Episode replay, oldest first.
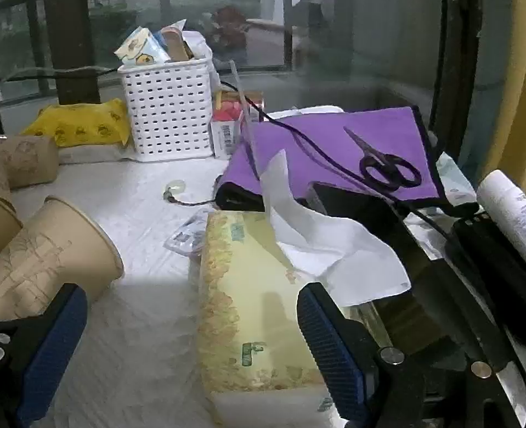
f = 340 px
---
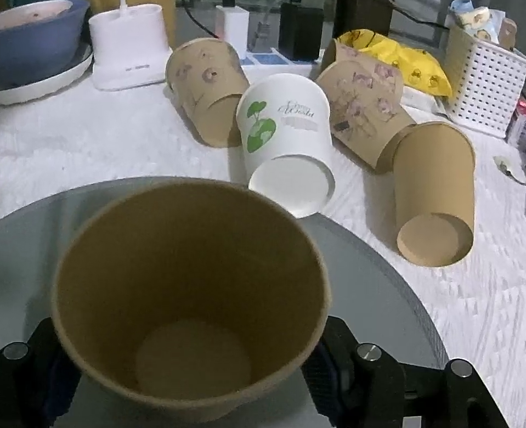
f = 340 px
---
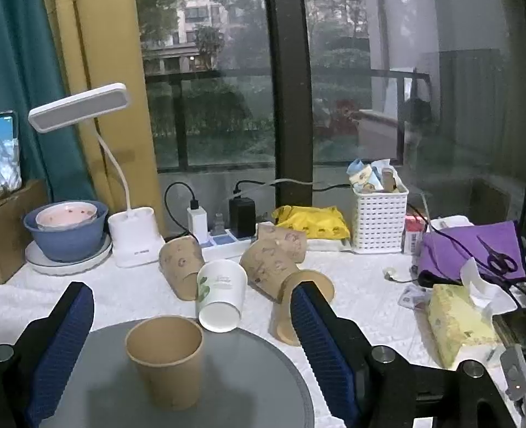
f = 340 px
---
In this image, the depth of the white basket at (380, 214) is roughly 57.1 cm.
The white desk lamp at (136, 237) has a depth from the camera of 59.6 cm.
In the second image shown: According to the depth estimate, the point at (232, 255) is 11.9 cm from the camera.
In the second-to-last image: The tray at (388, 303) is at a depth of 18.3 cm.
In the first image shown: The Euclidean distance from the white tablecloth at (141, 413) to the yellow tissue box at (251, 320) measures 7.7 cm.
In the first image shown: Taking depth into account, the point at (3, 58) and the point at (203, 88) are 38.7 cm apart.
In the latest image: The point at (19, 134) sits 56.6 cm from the camera.
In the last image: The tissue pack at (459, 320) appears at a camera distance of 34.0 cm.
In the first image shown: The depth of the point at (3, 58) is 39.8 cm.
